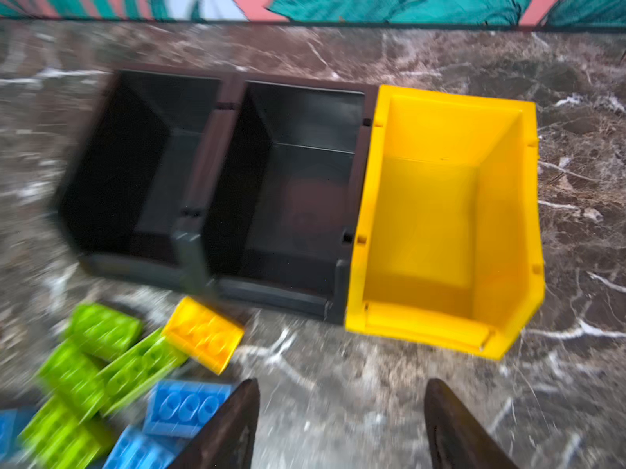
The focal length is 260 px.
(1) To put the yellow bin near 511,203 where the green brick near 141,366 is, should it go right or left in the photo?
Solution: Left.
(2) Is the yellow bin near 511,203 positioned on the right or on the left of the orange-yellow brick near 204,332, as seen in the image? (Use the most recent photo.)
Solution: Right.
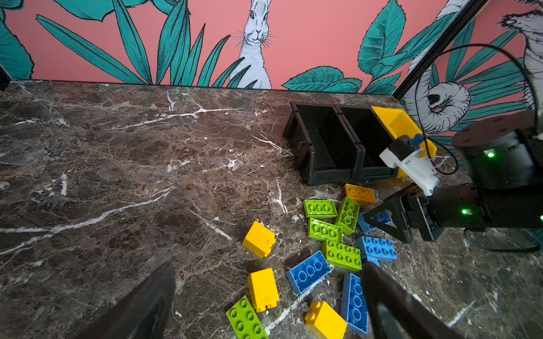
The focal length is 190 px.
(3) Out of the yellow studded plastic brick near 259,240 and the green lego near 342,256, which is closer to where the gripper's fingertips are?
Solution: The yellow studded plastic brick.
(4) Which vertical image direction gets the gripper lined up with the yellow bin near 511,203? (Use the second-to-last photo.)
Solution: Up.
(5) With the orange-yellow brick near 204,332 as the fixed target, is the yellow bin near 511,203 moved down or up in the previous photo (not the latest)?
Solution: Down.
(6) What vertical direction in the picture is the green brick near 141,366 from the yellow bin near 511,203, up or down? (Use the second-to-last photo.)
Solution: Down.
